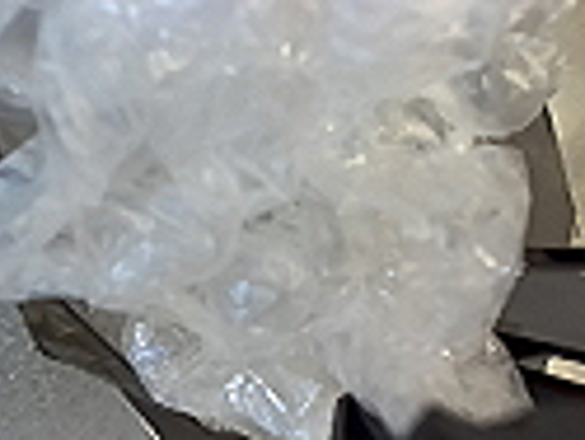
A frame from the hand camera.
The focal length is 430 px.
(1) depth of the point at (x=44, y=386)
(Unit: millimeters)
Solution: 578
(2) Say the depth of the point at (x=39, y=386). (Unit: millimeters)
Solution: 574
(3) Estimate how far the point at (x=44, y=386) lies from the point at (x=16, y=353) in the physical scene. (Unit: millimeters)
Solution: 59
(4) Next, the distance between the point at (x=7, y=381) and the point at (x=577, y=311). (Unit: millimeters)
Solution: 641
(5) The point at (x=577, y=311) or the point at (x=16, y=353), which one's closer?
Solution: point at (x=577, y=311)
